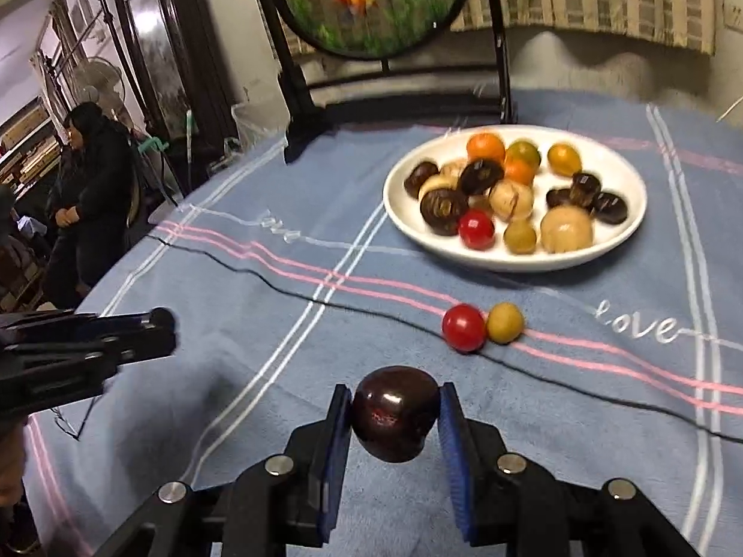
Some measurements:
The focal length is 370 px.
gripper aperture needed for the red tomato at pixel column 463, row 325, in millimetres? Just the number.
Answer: 29
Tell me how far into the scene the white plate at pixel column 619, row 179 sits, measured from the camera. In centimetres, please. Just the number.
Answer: 30.7
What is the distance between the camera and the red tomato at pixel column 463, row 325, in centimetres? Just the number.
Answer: 23.7
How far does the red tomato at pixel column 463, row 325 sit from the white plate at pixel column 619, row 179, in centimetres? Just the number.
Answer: 23.8
